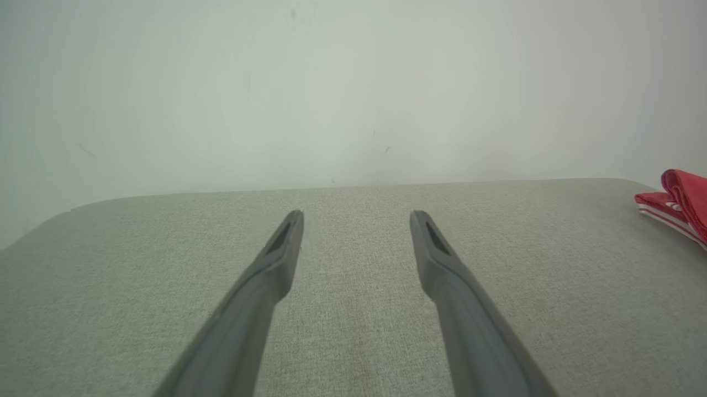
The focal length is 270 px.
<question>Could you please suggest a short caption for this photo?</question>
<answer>Gripper over a mostly empty grey surface</answer>
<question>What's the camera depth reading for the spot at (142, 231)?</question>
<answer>304 mm</answer>
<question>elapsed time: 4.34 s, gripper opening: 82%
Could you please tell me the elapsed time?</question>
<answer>4.34 s</answer>
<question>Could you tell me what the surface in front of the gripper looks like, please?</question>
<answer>It is a flat, grey surface with a finely speckled or woven-looking texture.</answer>
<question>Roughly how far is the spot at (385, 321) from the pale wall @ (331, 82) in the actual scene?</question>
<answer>423 mm</answer>
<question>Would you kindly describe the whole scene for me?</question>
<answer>Two dark gripper fingers reach in from the bottom of the view over a wide, mostly bare grey surface. A pale, plain wall stands behind it, and a red item with some white stripes is partly visible at the right edge.</answer>
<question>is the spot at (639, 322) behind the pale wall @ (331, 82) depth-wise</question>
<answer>nope</answer>
